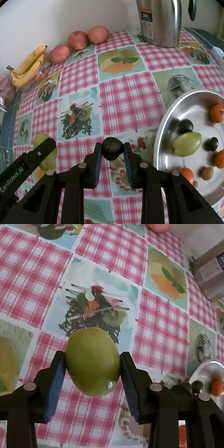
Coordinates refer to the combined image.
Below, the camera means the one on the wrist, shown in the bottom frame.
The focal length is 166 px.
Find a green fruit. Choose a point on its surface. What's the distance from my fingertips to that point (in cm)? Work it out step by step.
Where the fingertips would meet: at (90, 354), depth ≈ 13.1 cm
Green fruit: at (92, 361), depth ≈ 9.7 cm
Forward = object depth - fingertip depth = 9.7 - 13.1 = -3.4 cm
Right of the fingertips ≈ 0.1 cm
Down from the fingertips ≈ -0.5 cm
Total distance = √(forward² + right² + down²) = √((-3.4)² + 0.1² + (-0.5)²) = 3.4 cm
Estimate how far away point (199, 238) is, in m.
0.37
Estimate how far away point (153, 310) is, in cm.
25.4
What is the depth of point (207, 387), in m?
0.25
